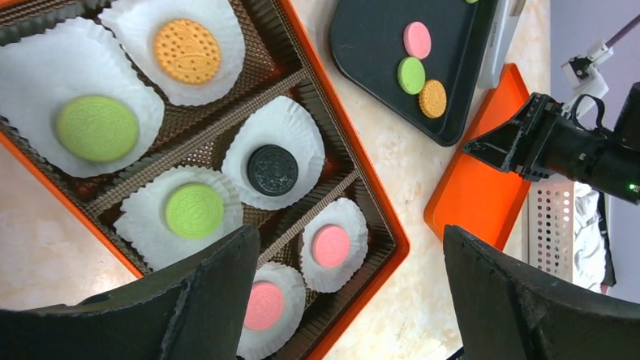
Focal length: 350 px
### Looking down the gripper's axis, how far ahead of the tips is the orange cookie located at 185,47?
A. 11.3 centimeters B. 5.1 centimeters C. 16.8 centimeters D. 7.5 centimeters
C

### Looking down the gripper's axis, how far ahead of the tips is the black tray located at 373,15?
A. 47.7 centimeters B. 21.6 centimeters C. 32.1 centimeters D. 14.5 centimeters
C

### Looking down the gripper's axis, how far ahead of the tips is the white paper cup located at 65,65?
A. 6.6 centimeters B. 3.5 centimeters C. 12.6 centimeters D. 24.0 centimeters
C

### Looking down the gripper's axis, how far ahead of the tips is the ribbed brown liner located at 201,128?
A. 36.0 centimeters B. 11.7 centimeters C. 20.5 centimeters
B

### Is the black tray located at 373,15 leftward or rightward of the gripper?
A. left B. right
B

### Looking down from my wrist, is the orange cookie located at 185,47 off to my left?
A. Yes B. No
A

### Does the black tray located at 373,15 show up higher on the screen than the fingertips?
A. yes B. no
A

